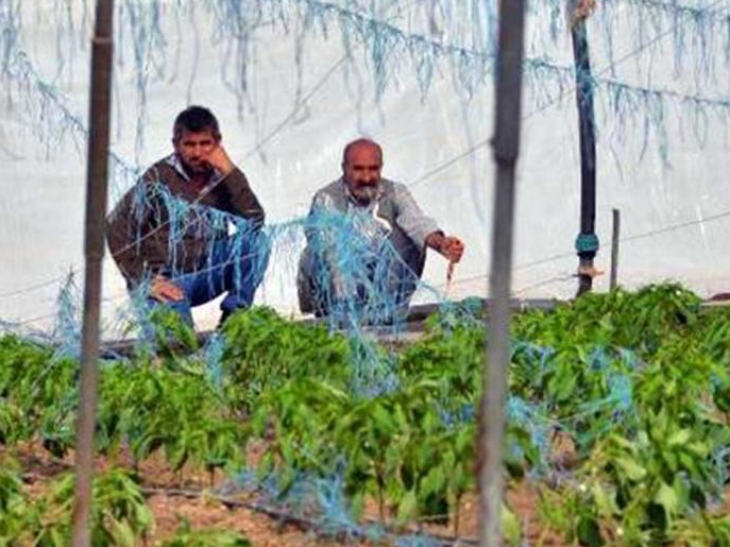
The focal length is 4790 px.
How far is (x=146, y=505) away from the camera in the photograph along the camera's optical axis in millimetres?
12901

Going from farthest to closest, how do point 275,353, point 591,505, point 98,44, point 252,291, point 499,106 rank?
point 252,291 → point 275,353 → point 591,505 → point 98,44 → point 499,106

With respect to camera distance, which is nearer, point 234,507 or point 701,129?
point 234,507

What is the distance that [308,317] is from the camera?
2110 cm

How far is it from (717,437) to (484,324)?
4399 mm

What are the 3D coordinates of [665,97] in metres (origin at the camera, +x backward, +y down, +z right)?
(-23.68, -0.87, 1.49)

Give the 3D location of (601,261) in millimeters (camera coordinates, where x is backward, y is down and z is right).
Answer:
(-24714, -60, 1222)

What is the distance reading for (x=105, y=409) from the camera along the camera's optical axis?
47.4 ft

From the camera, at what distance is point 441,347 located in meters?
15.1

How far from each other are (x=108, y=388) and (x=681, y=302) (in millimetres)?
3351

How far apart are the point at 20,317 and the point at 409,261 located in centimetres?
345

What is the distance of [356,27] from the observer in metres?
22.7

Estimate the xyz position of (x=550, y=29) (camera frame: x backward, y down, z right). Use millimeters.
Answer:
(-22949, -1170, 890)

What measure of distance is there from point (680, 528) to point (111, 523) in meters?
1.44

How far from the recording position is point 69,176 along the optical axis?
23.8 m

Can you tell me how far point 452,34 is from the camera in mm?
22920

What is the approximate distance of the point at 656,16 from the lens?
23.5 m

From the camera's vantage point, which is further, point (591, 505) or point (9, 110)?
point (9, 110)

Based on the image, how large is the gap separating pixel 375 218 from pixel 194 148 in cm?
117

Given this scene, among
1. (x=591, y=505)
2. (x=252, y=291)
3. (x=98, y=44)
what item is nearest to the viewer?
(x=98, y=44)

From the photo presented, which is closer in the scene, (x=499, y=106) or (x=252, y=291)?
(x=499, y=106)

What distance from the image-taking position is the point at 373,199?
20.9 meters

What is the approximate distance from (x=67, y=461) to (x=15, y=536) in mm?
3127
